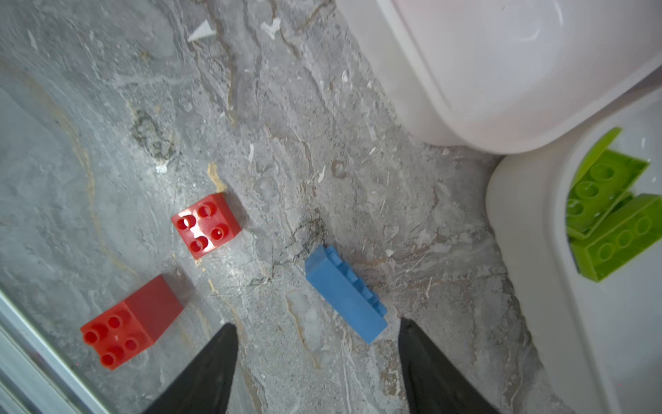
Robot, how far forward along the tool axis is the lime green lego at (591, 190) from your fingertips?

0.091 meters

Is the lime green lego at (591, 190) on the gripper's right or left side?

Right

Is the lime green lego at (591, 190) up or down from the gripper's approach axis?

Up

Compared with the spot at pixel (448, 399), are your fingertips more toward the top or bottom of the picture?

Top

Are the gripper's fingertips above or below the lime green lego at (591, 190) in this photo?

Below

